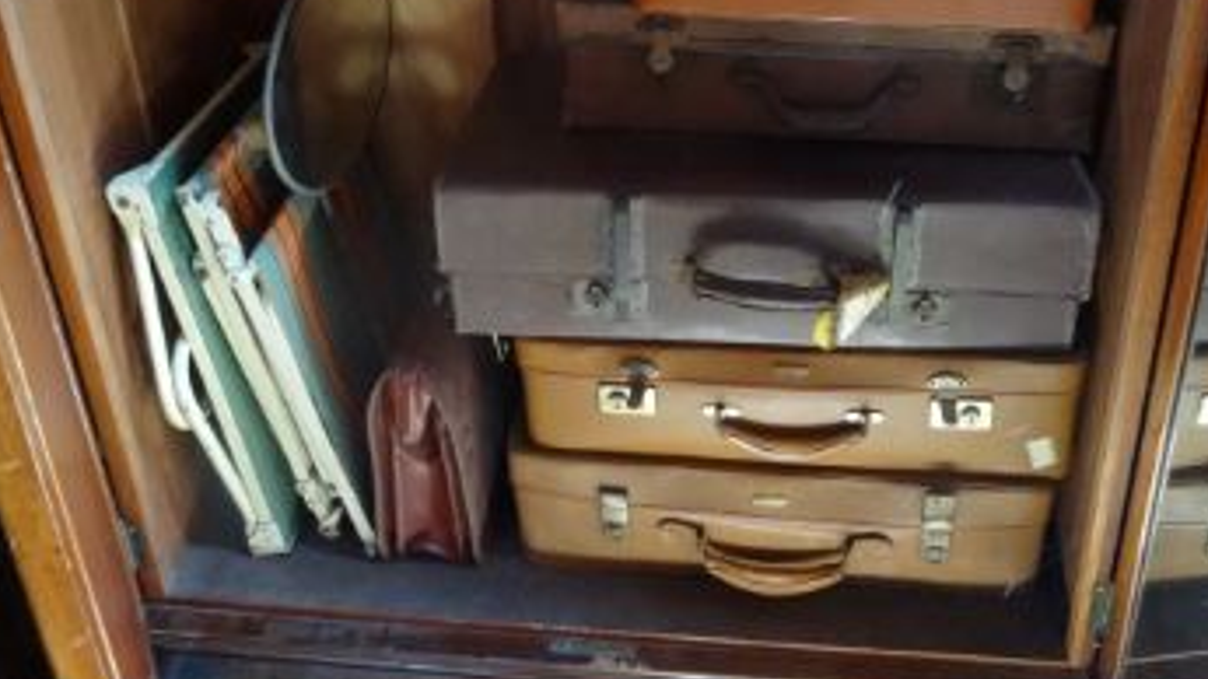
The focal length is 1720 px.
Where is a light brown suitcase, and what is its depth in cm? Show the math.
Position in the image: (803, 404)
Edges: (523, 383), (1069, 418)
Size in pixels = √((1069 − 523)² + (418 − 383)²) = 547 px
Real size ≈ 56.7 cm
Depth = focal length × real size / size in pixels = 1720 × 56.7 / 547 = 178.3 cm
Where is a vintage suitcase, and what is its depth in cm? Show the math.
Position in the image: (758, 236)
Edges: (435, 208), (1094, 257)
Size in pixels = √((1094 − 435)² + (257 − 208)²) = 661 px
Real size ≈ 65.0 cm
Depth = focal length × real size / size in pixels = 1720 × 65.0 / 661 = 169.1 cm
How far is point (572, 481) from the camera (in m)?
1.870
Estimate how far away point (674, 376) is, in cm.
178.7
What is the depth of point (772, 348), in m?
1.763
